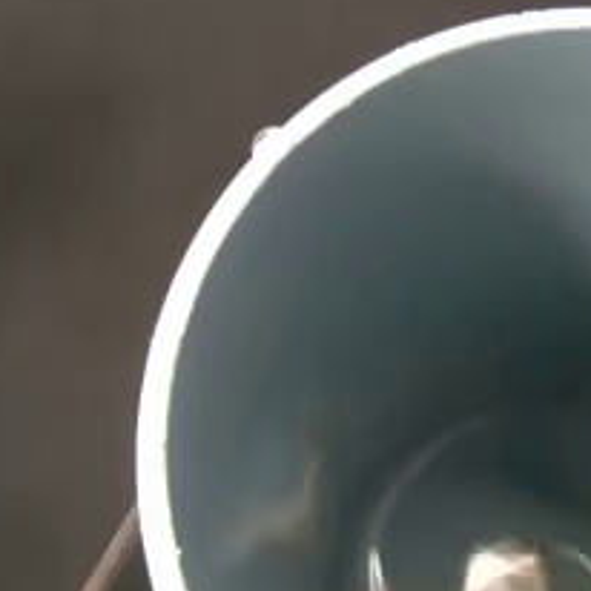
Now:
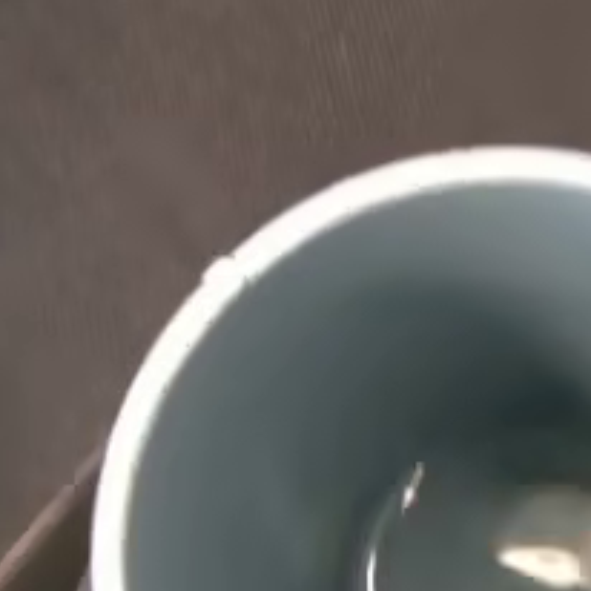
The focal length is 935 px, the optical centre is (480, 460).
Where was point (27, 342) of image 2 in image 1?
[71, 509]
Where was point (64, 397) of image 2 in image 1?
[98, 547]
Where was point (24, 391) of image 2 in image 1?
[68, 544]
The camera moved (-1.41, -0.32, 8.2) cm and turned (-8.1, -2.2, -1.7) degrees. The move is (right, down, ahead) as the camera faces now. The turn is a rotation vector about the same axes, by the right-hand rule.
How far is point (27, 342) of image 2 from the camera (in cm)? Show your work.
In image 1: (71, 509)
Lens distortion: small
With the camera's turn undone = (71, 509) rotated by (8.1, 2.2, 1.7) degrees = (112, 365)
Disparity in x = 112 − 27 = 85 px
Pixels from centre = 112 − 480 = -368 px
Depth = (focal length × move right − pixels from centre × move ahead) ÷ disparity = (935 × (-1.41) − (-368) × 8.2) ÷ 85 = (-1318.35 − (-3017.6)) ÷ 85 = 1699.25 ÷ 85 = 20.0 cm
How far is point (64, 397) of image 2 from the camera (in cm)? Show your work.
In image 1: (98, 547)
Lens distortion: small
With the camera's turn undone = (98, 547) rotated by (8.1, 2.2, 1.7) degrees = (140, 404)
Disparity in x = 140 − 64 = 76 px
Pixels from centre = 140 − 480 = -340 px
Depth = (focal length × move right − pixels from centre × move ahead) ÷ disparity = (935 × (-1.41) − (-340) × 8.2) ÷ 76 = (-1318.35 − (-2788)) ÷ 76 = 1469.65 ÷ 76 = 19.3 cm
